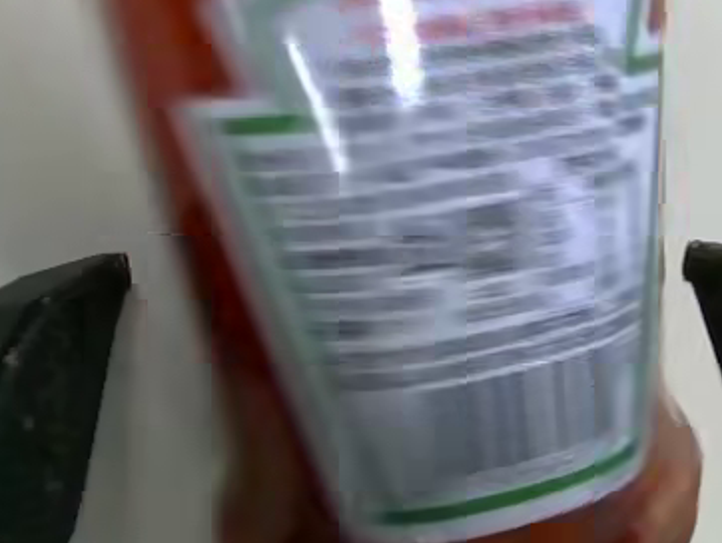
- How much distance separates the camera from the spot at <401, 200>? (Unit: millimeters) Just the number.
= 72
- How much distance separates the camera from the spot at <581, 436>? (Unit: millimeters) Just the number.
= 86
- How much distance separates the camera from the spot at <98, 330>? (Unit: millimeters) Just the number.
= 85
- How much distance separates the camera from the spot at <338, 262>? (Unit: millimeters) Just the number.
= 74
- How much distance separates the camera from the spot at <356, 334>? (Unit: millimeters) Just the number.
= 77
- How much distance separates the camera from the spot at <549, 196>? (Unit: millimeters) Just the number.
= 76
